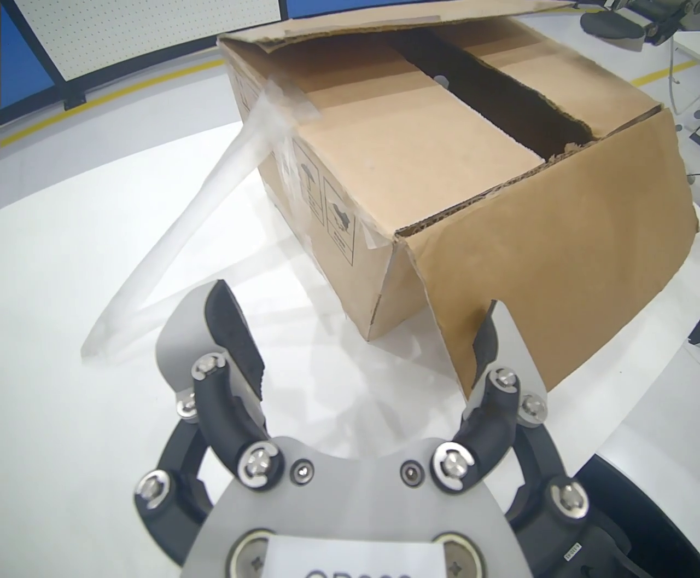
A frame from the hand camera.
Depth to the point at (258, 321), please. A rough figure will do. 26 centimetres.
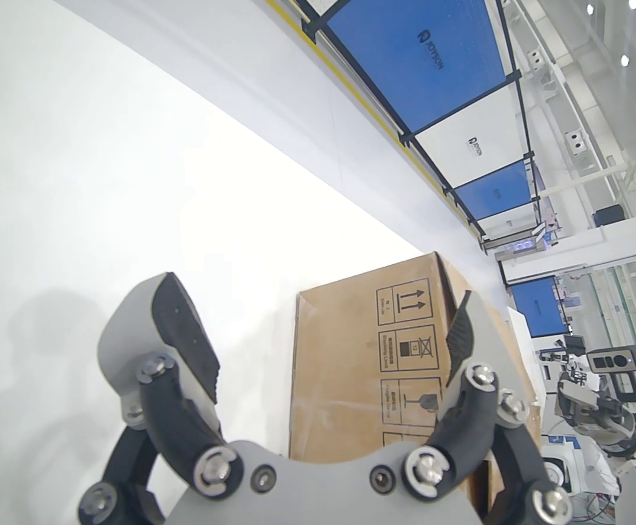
Depth to the point at (463, 159), please. A rough figure will do. 347 centimetres.
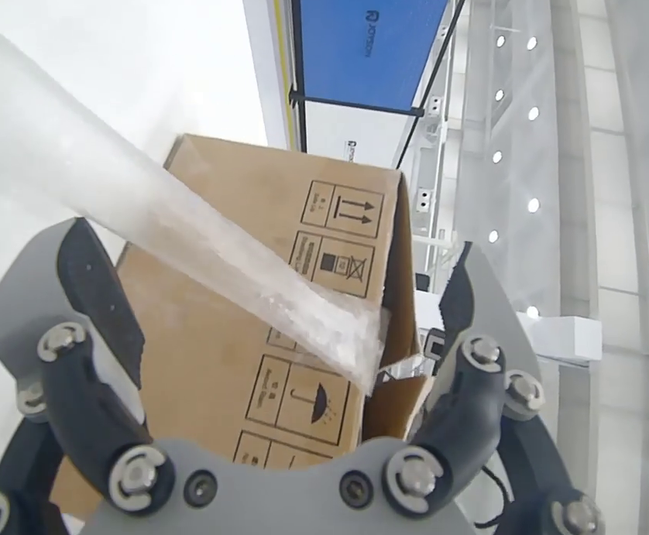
Depth to the point at (325, 365), please. A rough figure will do. 20 centimetres.
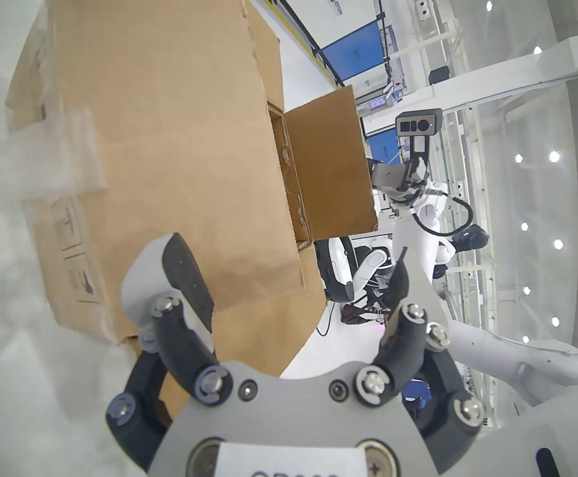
Depth to the point at (56, 279), please. A rough figure will do. 17 centimetres.
